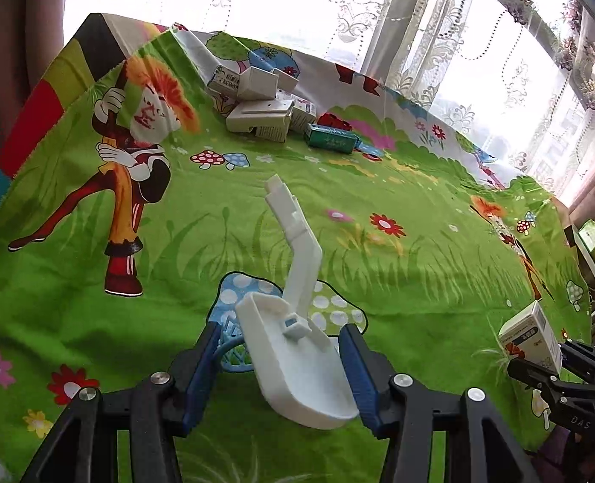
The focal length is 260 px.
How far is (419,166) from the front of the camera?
44.3cm

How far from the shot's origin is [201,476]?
0.267ft

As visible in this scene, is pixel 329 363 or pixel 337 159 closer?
pixel 329 363

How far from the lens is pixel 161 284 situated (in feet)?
0.490

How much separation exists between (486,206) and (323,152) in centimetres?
38.1

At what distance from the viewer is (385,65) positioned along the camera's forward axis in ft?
1.518

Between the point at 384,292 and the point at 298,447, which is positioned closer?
the point at 298,447

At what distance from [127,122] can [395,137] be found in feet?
1.527

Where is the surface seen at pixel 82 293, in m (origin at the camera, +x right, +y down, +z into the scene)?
(-0.128, 0.029, 0.116)

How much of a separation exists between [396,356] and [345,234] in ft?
0.374

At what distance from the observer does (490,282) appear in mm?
255

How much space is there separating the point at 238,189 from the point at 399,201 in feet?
0.646

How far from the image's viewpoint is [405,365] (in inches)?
5.99

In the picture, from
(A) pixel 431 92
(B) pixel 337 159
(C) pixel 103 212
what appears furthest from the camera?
(A) pixel 431 92

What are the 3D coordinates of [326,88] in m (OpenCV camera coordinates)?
(0.059, -0.289, 0.434)

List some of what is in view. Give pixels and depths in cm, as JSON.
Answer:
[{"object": "green cartoon tablecloth", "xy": [413, 263], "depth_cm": 23.2}, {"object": "white plastic bracket", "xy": [298, 361], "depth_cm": 7.9}]

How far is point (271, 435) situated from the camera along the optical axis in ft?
0.349

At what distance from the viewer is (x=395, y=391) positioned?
0.065 meters
